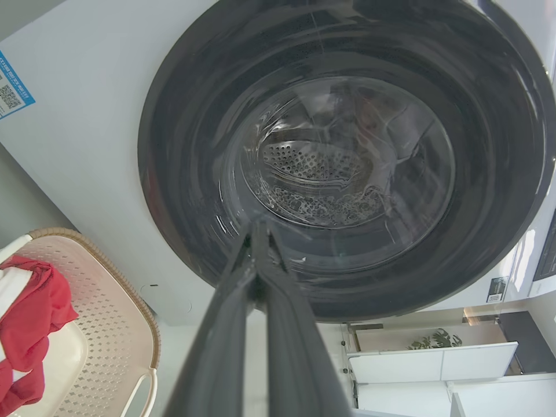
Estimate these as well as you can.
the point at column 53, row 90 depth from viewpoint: 14 inches
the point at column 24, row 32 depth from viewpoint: 12 inches
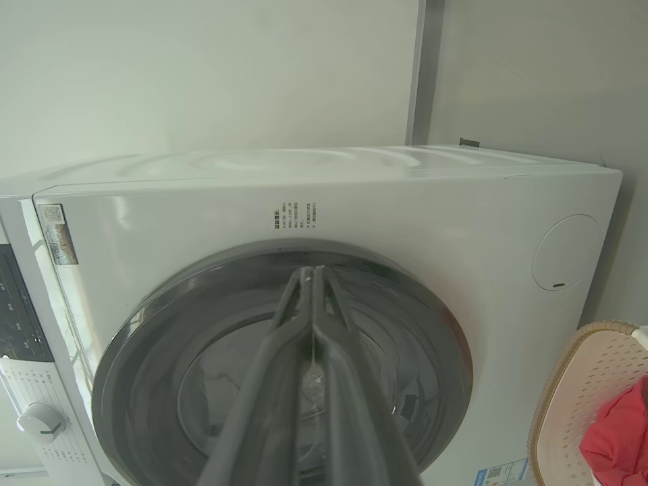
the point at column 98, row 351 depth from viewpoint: 16 inches
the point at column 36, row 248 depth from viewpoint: 14 inches
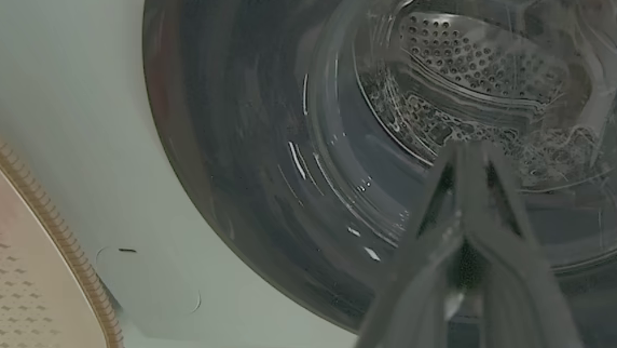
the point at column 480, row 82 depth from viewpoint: 16 inches
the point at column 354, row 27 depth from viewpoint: 15 inches
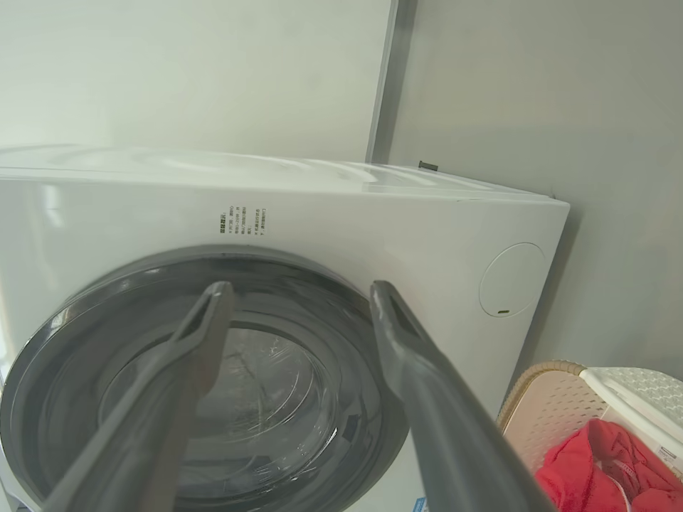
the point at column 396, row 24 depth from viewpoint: 37 inches
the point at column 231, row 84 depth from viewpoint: 34 inches
